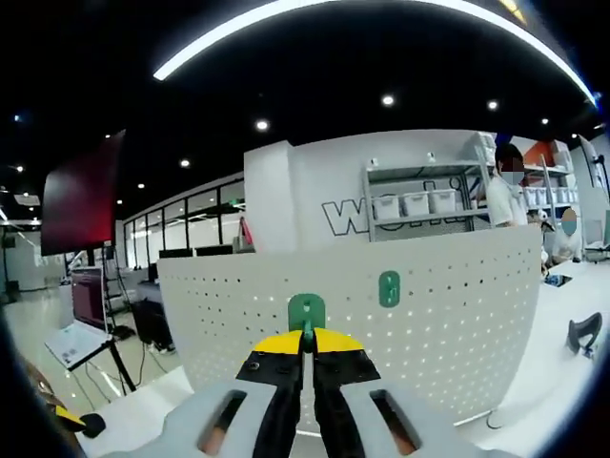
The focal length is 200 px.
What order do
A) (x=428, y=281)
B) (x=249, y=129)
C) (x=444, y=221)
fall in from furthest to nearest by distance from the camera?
(x=249, y=129), (x=444, y=221), (x=428, y=281)

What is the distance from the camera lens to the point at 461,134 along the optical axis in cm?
214.4

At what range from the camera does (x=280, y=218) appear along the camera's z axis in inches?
101.77

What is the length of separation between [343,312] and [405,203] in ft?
6.602

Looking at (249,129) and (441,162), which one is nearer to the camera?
(441,162)

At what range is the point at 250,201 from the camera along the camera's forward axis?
273.0cm

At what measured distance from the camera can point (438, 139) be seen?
2264mm

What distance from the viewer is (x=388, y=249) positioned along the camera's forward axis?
0.218 m

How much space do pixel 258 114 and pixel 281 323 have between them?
2.980 meters

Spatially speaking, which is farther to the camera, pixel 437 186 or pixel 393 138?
pixel 393 138

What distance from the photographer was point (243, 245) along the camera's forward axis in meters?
2.616

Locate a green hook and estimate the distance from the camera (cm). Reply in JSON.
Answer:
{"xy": [306, 311], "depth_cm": 12.6}

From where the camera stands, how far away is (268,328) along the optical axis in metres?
0.265

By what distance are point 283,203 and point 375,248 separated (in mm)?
2425

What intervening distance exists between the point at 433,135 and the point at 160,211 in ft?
20.702

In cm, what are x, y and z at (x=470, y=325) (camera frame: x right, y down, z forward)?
(21.6, 12.0, 18.3)

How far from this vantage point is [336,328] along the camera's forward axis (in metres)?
0.236

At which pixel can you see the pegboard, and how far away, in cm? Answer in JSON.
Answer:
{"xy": [429, 305], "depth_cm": 20.3}

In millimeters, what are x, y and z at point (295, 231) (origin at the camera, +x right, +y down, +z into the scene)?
(-156, -57, 2590)
